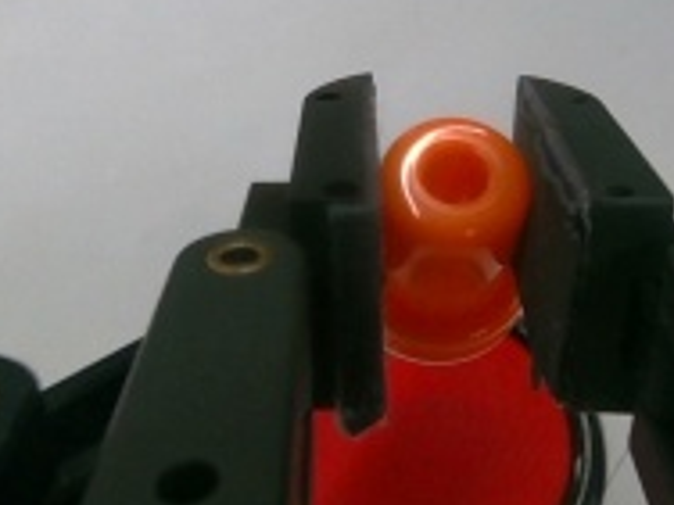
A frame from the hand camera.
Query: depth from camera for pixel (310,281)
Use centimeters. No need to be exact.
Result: Depth: 8 centimeters.
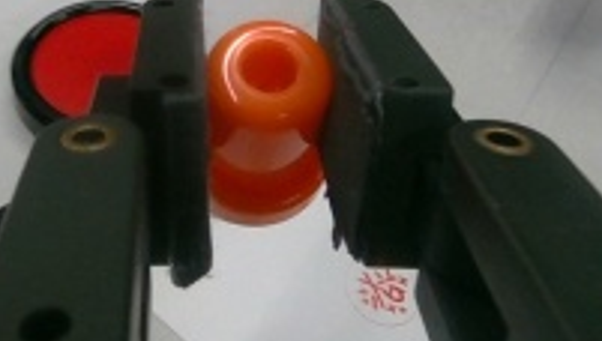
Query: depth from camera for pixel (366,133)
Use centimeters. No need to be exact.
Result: Depth: 8 centimeters.
